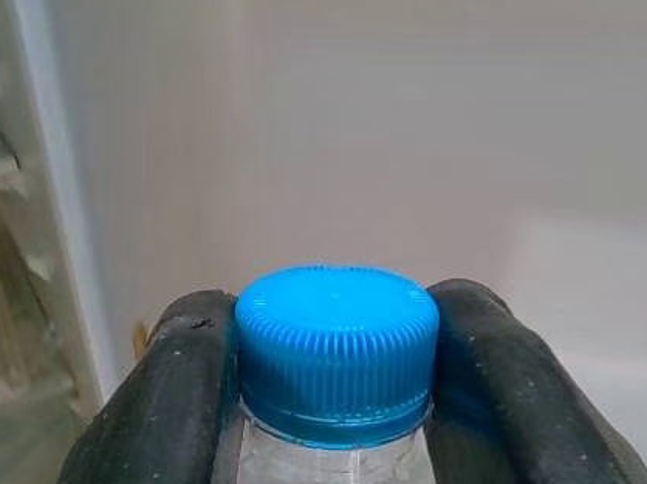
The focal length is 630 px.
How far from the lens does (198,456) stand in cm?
5.9

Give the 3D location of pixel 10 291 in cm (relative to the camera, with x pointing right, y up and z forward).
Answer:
(-27.4, -4.3, 52.5)

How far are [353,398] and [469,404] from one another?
0.014 m

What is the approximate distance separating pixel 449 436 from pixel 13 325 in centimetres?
48.9

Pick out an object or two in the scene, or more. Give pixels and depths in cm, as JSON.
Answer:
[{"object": "blue cap", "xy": [336, 348], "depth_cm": 7.7}]

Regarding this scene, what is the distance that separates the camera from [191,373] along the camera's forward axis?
70 millimetres

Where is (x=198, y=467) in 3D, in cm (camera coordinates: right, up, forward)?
(-1.2, -2.2, 5.9)

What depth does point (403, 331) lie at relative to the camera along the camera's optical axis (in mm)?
80

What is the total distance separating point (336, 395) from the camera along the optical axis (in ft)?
0.255

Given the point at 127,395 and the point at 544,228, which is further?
the point at 544,228

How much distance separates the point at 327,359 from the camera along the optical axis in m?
0.077

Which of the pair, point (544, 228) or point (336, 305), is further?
point (544, 228)

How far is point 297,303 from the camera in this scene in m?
0.087

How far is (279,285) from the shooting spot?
9.4 cm

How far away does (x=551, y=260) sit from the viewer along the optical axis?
235 mm

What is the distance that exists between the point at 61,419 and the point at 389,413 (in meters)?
0.476

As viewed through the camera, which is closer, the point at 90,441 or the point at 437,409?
the point at 90,441

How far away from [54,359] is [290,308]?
450 millimetres
